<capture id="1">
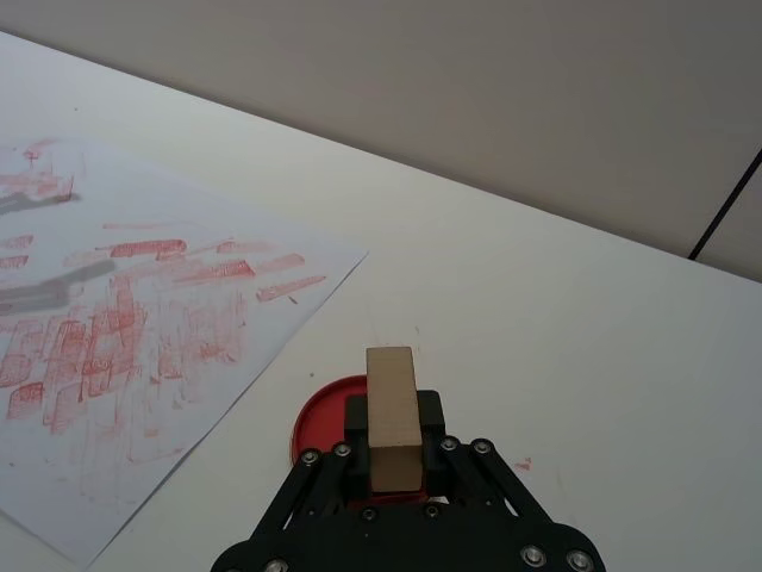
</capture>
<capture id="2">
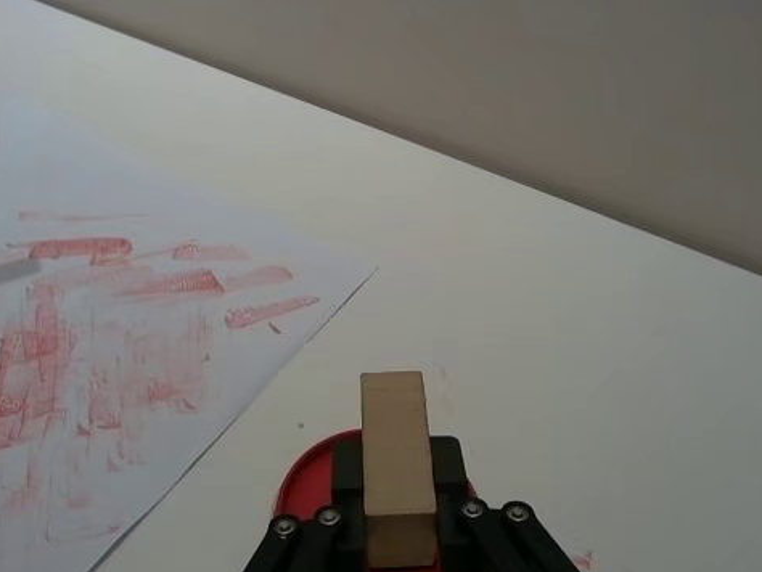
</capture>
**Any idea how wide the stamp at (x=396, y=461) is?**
0.017 m.

